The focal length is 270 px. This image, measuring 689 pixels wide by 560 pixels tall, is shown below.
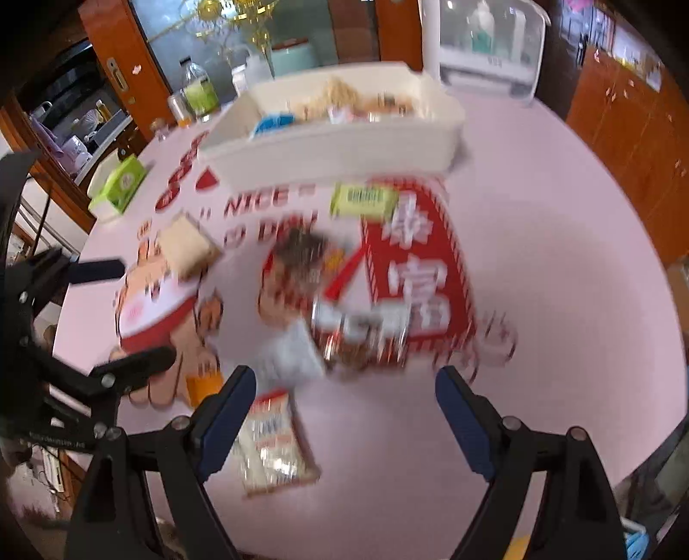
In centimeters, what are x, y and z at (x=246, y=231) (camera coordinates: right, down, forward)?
(-11.7, -7.8, 28.9)

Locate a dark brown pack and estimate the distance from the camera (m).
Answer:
[302,259], 0.238 m

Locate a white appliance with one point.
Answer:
(487,48)

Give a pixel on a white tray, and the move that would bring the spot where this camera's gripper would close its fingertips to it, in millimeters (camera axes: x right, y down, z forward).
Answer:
[336, 151], offset (-11, -195, 127)

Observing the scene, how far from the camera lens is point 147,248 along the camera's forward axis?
0.31m

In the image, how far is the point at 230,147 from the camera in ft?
0.78

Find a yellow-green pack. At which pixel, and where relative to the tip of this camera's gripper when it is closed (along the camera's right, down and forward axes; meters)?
[364,199], offset (0.019, -0.139, 0.135)

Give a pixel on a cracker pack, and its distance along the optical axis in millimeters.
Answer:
[269, 444], 175 millimeters

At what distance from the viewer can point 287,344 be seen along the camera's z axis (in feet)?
0.68

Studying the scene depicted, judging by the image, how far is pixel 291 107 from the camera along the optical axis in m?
0.39

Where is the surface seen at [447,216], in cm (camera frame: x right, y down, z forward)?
(11.2, -8.7, 26.3)

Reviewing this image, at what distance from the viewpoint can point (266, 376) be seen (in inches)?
7.70

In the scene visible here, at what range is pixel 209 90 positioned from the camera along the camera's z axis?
0.44 metres

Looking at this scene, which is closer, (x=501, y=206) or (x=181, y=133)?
(x=501, y=206)

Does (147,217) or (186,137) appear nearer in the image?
(147,217)

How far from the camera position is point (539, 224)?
0.806 ft

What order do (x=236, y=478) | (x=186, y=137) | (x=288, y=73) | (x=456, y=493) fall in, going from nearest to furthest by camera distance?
(x=456, y=493), (x=236, y=478), (x=288, y=73), (x=186, y=137)

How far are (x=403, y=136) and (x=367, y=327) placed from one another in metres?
0.20

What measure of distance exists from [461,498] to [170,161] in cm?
72.2

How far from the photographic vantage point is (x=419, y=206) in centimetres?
27.2

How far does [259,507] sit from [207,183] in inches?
17.06

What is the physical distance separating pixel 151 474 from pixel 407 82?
2.212 ft

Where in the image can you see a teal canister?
(293, 56)
